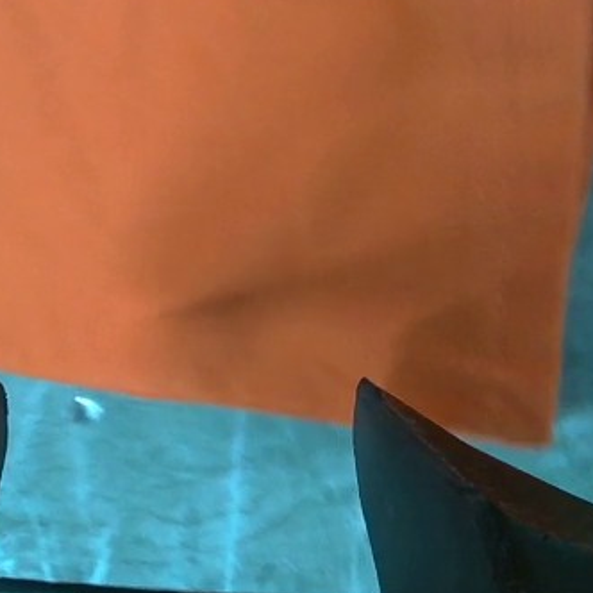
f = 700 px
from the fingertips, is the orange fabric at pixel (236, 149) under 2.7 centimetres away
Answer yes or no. No.
